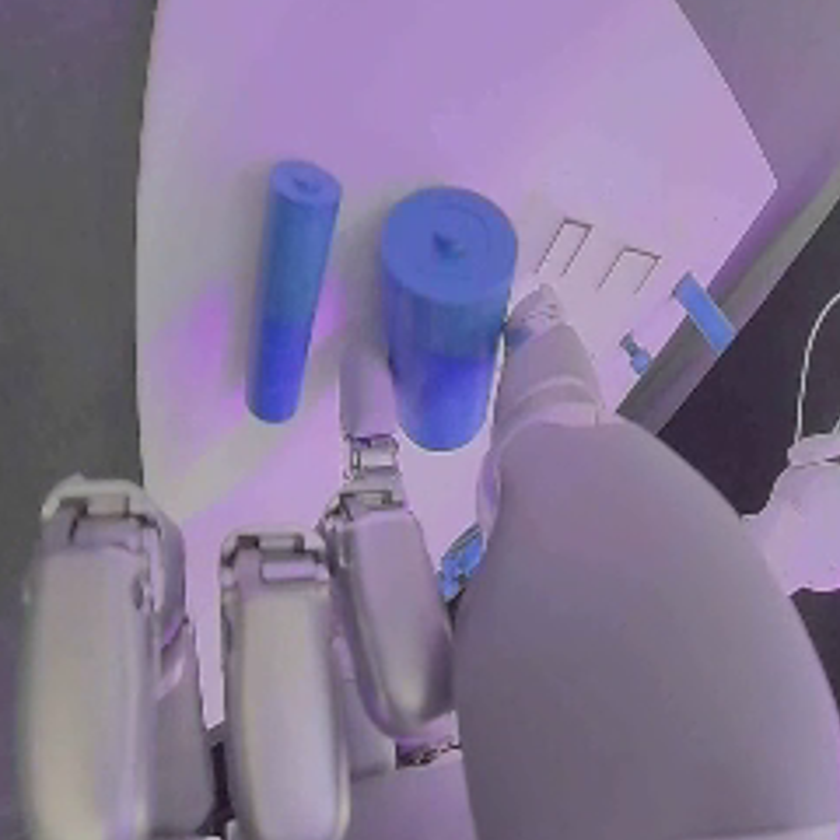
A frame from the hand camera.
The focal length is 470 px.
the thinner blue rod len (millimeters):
49
